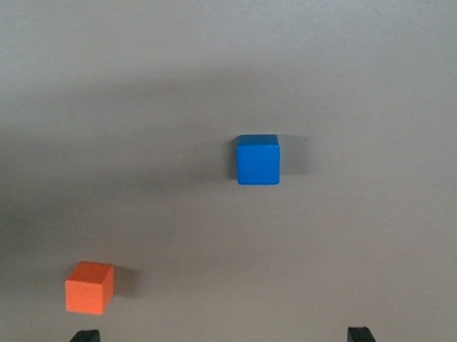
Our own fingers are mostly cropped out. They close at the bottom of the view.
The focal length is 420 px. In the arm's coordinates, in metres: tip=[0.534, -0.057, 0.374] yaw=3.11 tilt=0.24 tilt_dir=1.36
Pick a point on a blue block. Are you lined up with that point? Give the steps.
Blue block: at (257, 149)
Spot straight below the gripper: (253, 125)
Error right in the image ≈ 0.007 m
Error up in the image ≈ -0.017 m
Image right, in the arm's axes = (cos(yaw), sin(yaw)) = (cos(3.11), sin(3.11)) = (-1.000, 0.032)
Image up, in the arm's axes = (-sin(yaw), cos(yaw)) = (-0.032, -1.000)
Move = error right * image right + error up * image up = 0.007 * (-1.000, 0.032) + (-0.017) * (-0.032, -1.000) = (-0.006, 0.017) m
Goal = tip + move = (0.534, -0.057) + (-0.006, 0.017) = (0.528, -0.040) m
Length of the move = sqrt((-0.006)^2 + 0.017^2) = 0.018 m
Lined up (within 0.02 m)? 0.018 < 0.02, so yes
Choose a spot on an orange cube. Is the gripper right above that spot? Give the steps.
Orange cube: at (90, 286)
Spot straight below the gripper: (253, 125)
Error right in the image ≈ -0.218 m
Error up in the image ≈ -0.206 m
Image right, in the arm's axes = (cos(yaw), sin(yaw)) = (cos(3.11), sin(3.11)) = (-1.000, 0.032)
Image up, in the arm's axes = (-sin(yaw), cos(yaw)) = (-0.032, -1.000)
Move = error right * image right + error up * image up = -0.218 * (-1.000, 0.032) + (-0.206) * (-0.032, -1.000) = (0.225, 0.199) m
Goal = tip + move = (0.534, -0.057) + (0.225, 0.199) = (0.759, 0.142) m
Length of the move = sqrt(0.225^2 + 0.199^2) = 0.300 m
Lined up (within 0.02 m)? 0.300 >= 0.02, so no
